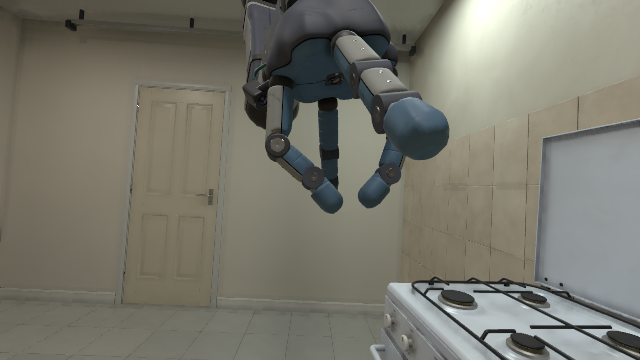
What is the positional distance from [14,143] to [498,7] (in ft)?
12.71

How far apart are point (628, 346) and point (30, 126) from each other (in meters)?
3.87

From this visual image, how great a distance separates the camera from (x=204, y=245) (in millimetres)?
2499

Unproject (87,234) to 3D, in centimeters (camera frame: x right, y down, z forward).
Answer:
(-210.9, 49.4, 246.4)

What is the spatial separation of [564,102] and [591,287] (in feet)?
2.05

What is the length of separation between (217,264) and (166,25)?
2.23 m

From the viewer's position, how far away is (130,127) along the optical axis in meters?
2.50

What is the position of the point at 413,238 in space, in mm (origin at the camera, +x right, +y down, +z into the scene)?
(783, 490, 2276)

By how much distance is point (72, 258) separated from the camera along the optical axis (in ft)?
8.05

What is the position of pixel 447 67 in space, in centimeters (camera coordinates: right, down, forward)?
(87.7, -77.4, 186.9)

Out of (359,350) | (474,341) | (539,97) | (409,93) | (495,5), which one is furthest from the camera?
(359,350)

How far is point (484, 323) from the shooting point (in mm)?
647

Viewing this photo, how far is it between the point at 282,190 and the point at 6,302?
256.5 centimetres

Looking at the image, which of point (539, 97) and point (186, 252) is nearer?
point (539, 97)

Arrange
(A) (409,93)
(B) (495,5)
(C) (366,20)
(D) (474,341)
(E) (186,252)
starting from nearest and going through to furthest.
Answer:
(A) (409,93) < (C) (366,20) < (D) (474,341) < (B) (495,5) < (E) (186,252)

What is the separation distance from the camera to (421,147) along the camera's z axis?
8.9cm

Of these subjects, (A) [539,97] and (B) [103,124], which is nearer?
(A) [539,97]

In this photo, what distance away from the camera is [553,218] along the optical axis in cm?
88.8

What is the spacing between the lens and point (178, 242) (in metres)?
2.50

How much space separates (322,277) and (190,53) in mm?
2434

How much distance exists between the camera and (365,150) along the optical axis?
257.9cm

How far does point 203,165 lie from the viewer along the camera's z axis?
2529 millimetres

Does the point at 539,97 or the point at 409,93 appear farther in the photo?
the point at 539,97
